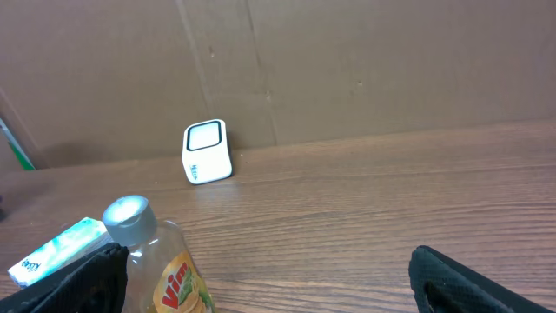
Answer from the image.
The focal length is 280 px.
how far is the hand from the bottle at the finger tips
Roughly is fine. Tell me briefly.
Approximately 0.15 m.
